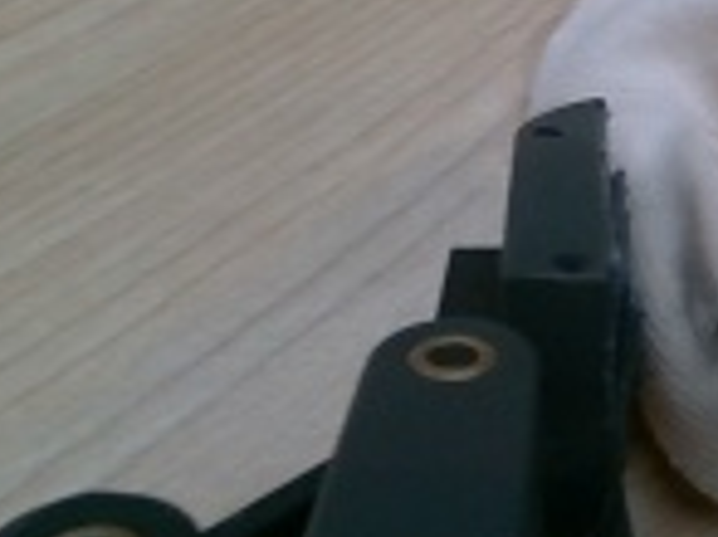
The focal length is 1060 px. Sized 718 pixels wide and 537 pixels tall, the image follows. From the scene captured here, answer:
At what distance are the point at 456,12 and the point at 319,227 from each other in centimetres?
3.1

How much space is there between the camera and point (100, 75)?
119mm

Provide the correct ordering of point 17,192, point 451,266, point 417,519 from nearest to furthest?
point 417,519 < point 451,266 < point 17,192

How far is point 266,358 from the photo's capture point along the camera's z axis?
10.6 cm

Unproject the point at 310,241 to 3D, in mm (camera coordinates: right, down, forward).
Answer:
(-4, -3, 110)

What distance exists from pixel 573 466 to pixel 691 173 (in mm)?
32

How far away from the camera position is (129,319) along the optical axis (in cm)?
10.7

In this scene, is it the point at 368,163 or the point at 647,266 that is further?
the point at 368,163

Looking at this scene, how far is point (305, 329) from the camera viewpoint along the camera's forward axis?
0.107 metres

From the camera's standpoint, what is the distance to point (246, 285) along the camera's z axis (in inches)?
4.28

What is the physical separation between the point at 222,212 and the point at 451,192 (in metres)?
0.023

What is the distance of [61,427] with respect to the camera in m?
0.104

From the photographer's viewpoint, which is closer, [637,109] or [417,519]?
[417,519]

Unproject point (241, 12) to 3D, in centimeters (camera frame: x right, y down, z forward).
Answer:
(-1.3, -2.9, 12.2)

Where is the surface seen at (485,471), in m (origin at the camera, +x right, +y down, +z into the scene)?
(0.008, 0.012, 0.062)

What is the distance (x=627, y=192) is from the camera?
0.091m

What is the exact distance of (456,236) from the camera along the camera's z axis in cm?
11.0

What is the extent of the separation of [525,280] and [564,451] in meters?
0.013

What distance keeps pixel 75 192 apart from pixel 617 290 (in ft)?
0.195

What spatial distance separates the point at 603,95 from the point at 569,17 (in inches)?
1.03

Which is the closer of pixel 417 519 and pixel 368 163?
pixel 417 519

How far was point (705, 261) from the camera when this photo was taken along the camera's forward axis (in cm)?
9.0

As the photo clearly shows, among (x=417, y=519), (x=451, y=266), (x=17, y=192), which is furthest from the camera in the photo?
(x=17, y=192)
